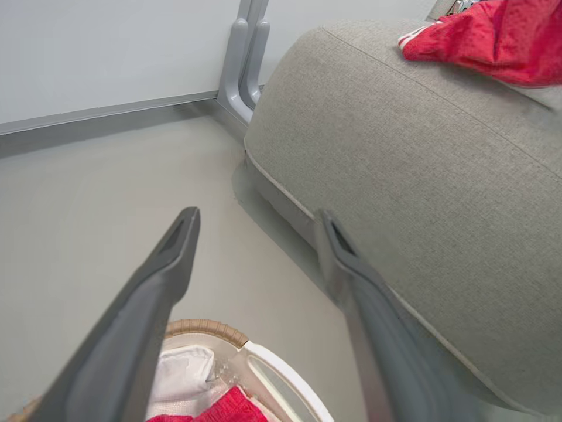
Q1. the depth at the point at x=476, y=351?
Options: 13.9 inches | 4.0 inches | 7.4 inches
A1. 13.9 inches

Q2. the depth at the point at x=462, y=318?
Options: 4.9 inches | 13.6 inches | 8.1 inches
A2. 13.6 inches

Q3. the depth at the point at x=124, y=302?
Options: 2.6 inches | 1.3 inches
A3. 2.6 inches

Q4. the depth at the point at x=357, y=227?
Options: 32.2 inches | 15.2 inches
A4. 15.2 inches

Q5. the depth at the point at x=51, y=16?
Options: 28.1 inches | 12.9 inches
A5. 12.9 inches

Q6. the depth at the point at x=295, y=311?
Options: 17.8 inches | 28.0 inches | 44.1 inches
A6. 17.8 inches

